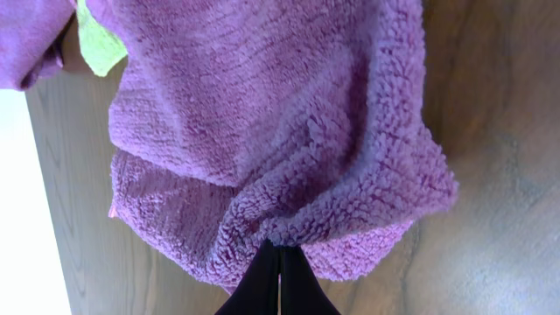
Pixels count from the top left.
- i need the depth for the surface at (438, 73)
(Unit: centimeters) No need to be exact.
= 9
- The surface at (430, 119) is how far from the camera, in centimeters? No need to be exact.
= 10
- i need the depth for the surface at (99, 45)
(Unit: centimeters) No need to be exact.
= 21
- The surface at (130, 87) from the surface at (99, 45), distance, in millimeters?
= 80
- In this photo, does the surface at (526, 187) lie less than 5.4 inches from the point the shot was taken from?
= Yes.
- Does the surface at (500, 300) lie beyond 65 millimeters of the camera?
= Yes.
